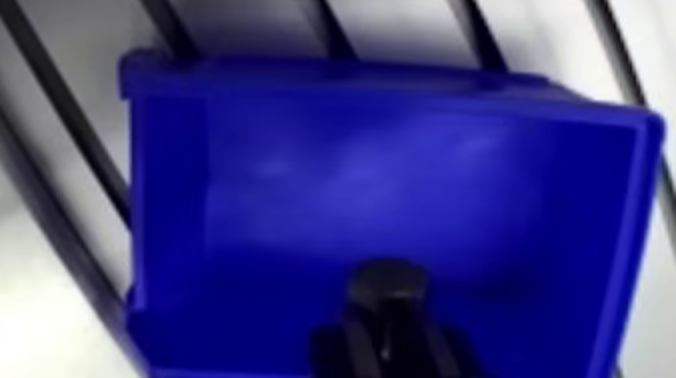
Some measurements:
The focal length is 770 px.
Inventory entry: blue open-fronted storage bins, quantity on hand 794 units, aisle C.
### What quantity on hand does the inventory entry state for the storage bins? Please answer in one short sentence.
The inventory entry states a quantity on hand of 794 units.

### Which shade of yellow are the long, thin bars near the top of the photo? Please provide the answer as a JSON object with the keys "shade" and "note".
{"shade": null, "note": "The long, thin bars are not yellow; they are dark, appearing black."}

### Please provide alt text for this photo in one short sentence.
A blue open bin rests against dark bars over a pale surface, with a dark object at the lower edge.

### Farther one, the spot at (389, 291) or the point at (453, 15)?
Farther: the point at (453, 15)

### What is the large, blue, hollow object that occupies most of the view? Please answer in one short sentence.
It is an open bin that appears to be made of plastic.

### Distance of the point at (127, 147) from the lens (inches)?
Looks like 11.2 in.

